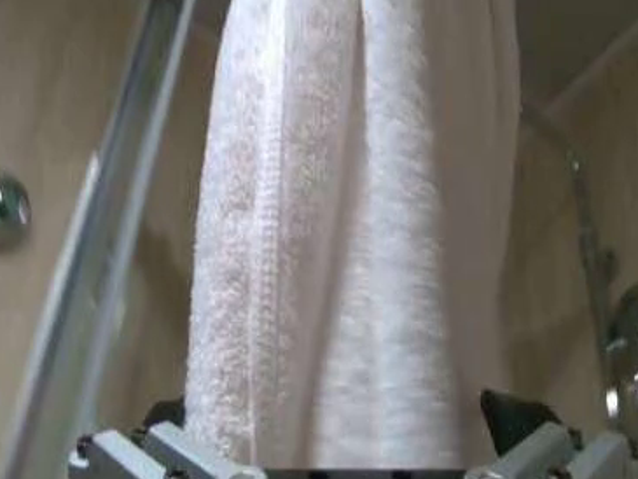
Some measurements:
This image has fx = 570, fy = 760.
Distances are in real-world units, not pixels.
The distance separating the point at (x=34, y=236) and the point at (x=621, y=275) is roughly one hundred one centimetres.
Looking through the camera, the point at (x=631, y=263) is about one hundred one centimetres away.
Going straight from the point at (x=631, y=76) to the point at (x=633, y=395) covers forty-eight centimetres.
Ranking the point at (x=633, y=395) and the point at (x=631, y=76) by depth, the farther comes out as the point at (x=631, y=76).
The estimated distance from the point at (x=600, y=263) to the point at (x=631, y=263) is six centimetres.
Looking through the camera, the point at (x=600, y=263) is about one hundred five centimetres away.
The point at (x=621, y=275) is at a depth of one hundred two centimetres.
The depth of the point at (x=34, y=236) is ninety-two centimetres.
